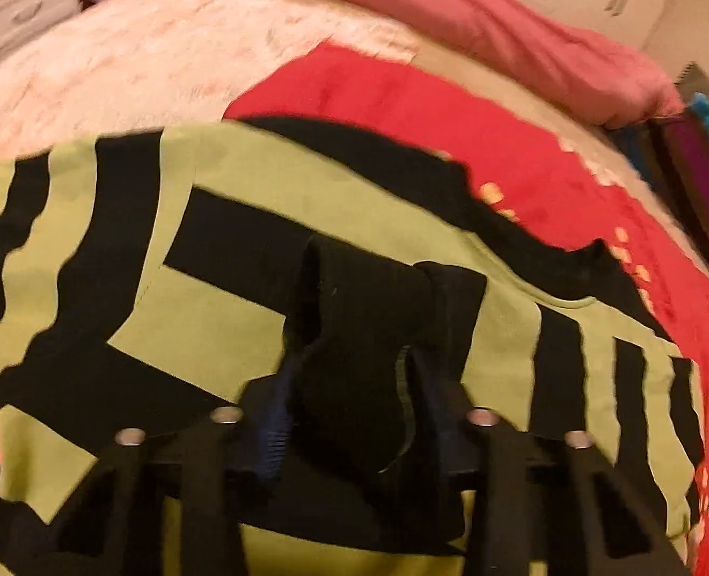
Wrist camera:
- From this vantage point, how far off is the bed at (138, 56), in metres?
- It's about 0.228 metres away.
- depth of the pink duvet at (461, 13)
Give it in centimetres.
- Around 41.5 centimetres.
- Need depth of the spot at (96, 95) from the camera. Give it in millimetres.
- 185 millimetres, roughly.
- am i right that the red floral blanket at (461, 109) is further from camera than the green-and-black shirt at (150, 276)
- yes
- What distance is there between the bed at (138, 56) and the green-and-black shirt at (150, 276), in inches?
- They're about 11.8 inches apart.
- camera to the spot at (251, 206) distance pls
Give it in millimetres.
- It's about 144 millimetres away.
